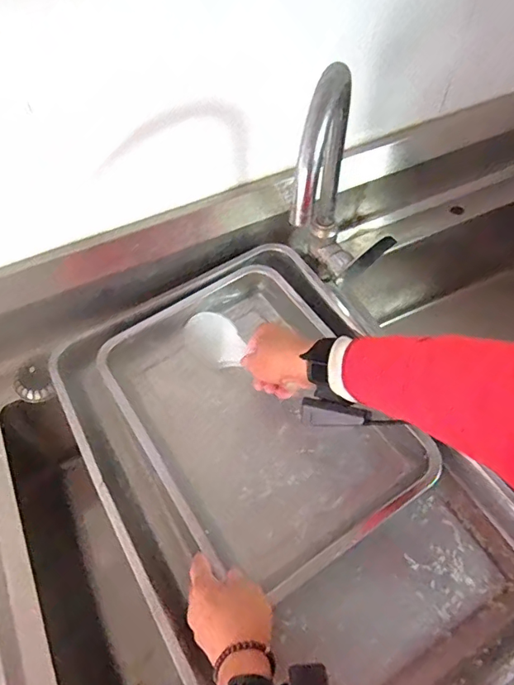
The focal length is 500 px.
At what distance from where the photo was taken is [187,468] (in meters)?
0.620

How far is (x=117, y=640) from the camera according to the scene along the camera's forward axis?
0.737 m

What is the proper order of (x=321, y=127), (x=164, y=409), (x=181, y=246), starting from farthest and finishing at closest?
1. (x=181, y=246)
2. (x=164, y=409)
3. (x=321, y=127)

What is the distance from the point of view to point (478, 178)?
2.864 feet

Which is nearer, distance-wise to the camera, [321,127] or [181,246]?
[321,127]

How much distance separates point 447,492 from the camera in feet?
1.982

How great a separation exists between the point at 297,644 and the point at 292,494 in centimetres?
15.2

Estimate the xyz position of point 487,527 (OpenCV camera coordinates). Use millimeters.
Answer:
(263, 211, 582)

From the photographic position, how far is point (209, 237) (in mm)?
733

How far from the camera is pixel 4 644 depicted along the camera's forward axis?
0.530m

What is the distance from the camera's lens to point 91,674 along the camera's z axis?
662 millimetres

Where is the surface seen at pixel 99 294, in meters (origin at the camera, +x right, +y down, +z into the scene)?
(-0.229, -0.069, 0.720)

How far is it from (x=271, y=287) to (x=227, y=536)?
36.1cm

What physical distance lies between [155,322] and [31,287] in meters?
0.175

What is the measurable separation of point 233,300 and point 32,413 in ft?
1.189

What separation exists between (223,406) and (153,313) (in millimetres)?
176

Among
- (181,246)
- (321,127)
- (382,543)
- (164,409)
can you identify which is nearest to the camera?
(321,127)

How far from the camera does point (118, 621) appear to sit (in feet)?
2.467

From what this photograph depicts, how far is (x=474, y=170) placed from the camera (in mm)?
866

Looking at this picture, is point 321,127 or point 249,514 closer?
point 321,127

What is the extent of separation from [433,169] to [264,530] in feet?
2.131

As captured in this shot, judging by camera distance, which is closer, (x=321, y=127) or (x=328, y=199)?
(x=321, y=127)

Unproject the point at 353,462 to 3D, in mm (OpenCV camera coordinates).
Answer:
(118, 147, 622)
